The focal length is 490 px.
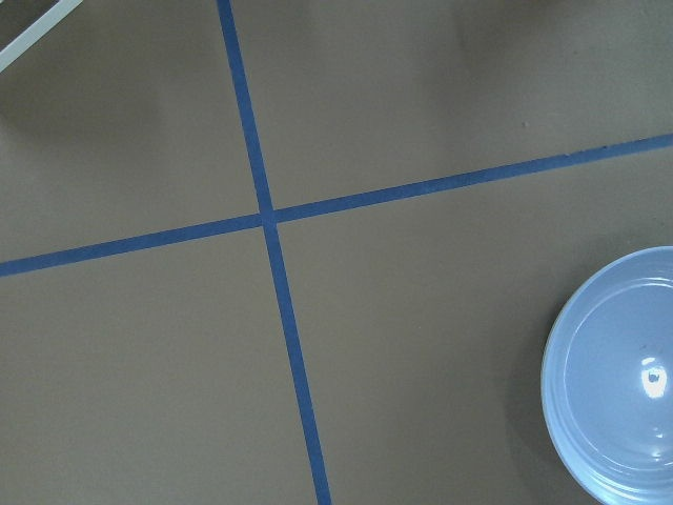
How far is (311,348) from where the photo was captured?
0.358 metres

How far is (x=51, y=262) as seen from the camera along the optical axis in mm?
346

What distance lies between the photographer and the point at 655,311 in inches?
14.61

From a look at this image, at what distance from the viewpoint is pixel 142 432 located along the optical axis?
350 millimetres

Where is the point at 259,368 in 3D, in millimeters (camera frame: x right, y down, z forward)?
(-57, 82, 356)

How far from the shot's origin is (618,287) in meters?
0.369

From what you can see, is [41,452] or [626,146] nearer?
[41,452]

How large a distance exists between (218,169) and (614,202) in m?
0.300

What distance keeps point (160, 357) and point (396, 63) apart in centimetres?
27.5

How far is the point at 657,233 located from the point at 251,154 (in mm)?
315

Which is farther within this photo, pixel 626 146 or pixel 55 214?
pixel 626 146

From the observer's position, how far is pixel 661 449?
370mm

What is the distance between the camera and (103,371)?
348 mm

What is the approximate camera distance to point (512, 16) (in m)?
0.369

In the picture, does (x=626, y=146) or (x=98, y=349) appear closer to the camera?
(x=98, y=349)

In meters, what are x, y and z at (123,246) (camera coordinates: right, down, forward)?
(-0.152, -0.006, 0.349)

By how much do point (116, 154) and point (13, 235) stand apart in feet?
0.301

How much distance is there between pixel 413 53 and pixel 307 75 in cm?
8.1

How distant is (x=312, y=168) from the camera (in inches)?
14.11

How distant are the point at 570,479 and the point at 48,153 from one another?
0.455m

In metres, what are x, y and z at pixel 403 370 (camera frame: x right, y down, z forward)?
(0.049, 0.086, 0.363)
